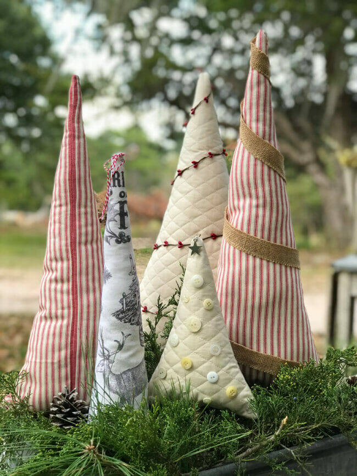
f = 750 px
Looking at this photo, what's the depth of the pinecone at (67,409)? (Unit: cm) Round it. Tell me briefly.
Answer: That's 83 centimeters.
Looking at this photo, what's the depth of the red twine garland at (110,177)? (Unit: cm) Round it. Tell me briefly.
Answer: That's 82 centimeters.
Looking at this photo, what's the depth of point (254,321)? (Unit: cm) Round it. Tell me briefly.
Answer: That's 88 centimeters.
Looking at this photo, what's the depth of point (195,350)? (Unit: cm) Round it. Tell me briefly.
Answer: That's 83 centimeters.
